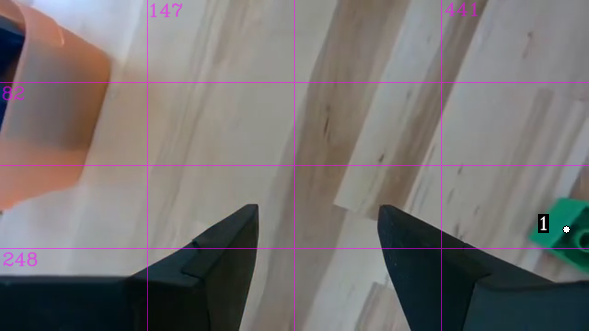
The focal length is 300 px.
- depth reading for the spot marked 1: 0.161 m.
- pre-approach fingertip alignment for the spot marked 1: Right: 0.137 m, down: 0.031 m.
